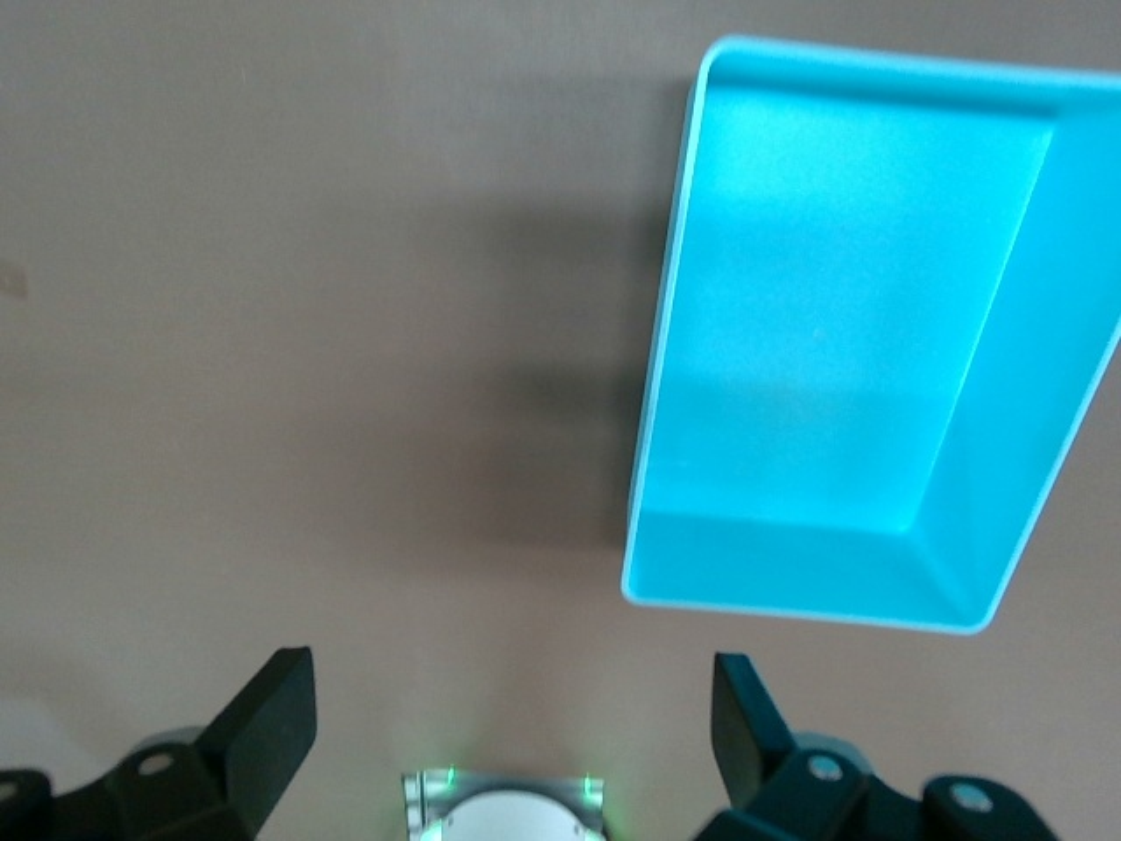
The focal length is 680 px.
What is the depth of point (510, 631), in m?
0.579
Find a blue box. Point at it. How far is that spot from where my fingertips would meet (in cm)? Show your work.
Where the fingertips would meet: at (520, 670), depth ≈ 16.4 cm
Blue box: at (888, 310), depth ≈ 45.6 cm
Ahead = object depth − fingertip depth = 45.6 − 16.4 = 29.2 cm
Right of the fingertips ≈ 23.0 cm
Down from the fingertips ≈ -13.6 cm
Total distance = √(ahead² + right² + down²) = √(29.2² + 23.0² + (-13.6)²) = 39.6 cm
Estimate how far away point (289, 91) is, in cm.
41.3
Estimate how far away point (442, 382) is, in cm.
48.8
